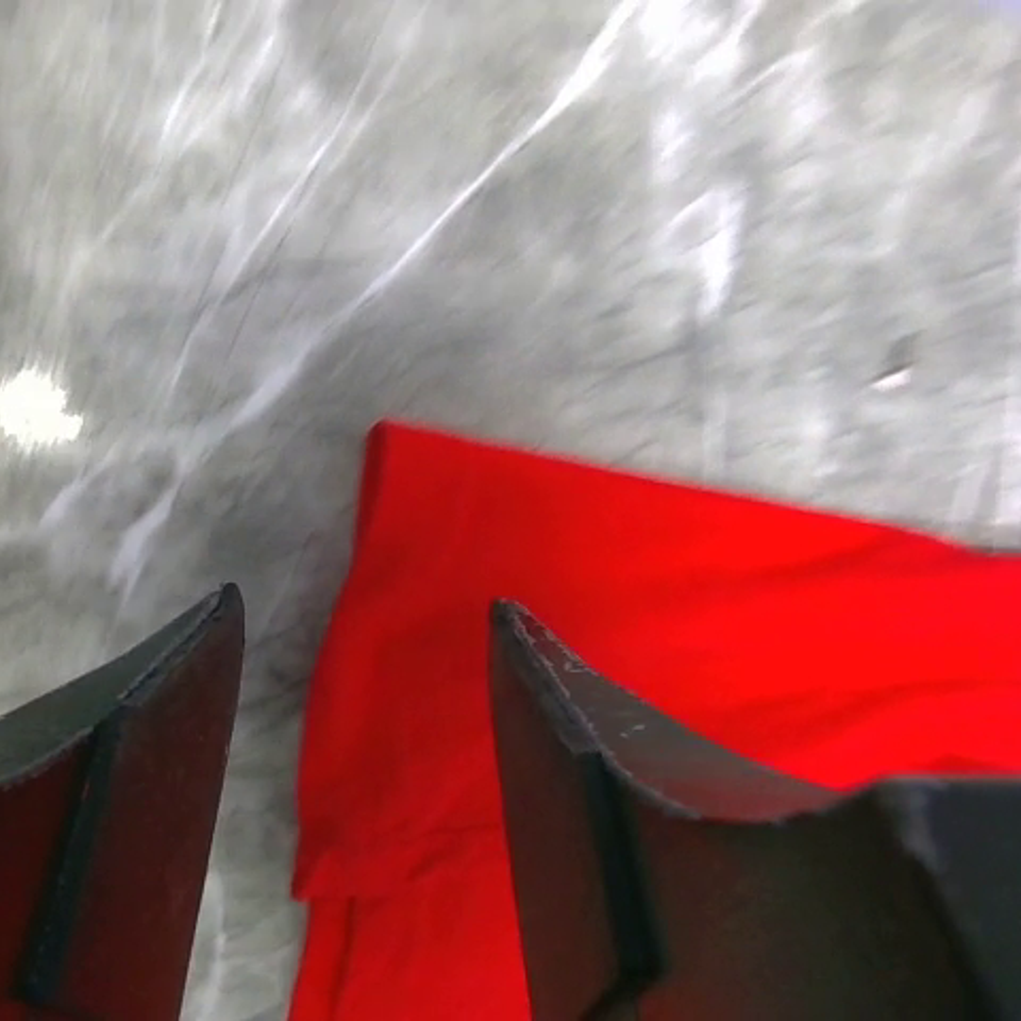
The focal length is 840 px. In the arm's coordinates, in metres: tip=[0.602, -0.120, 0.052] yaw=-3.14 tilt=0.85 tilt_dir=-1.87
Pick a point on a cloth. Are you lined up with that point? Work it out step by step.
Cloth: pixel (851, 654)
Where the gripper would land, going straight down: (327, 588)
Gap right in the picture ≈ 0.136 m
Gap up in the picture ≈ -0.020 m
Picture right, in the arm's axes = (cos(yaw), sin(yaw)) = (cos(-3.14), sin(-3.14)) = (-1.000, -0.002)
Picture up, in the arm's axes = (-sin(yaw), cos(yaw)) = (0.002, -1.000)
Move = gap right · picture right + gap up · picture up = 0.136 · (-1.000, -0.002) + (-0.020) · (0.002, -1.000) = (-0.136, 0.020) m
Goal = tip + move = (0.602, -0.120) + (-0.136, 0.020) = (0.466, -0.100) m
Length of the move = √((-0.136)² + 0.020²) = 0.137 m
Lined up (within 0.02 m)? 0.137 ≥ 0.02, so no
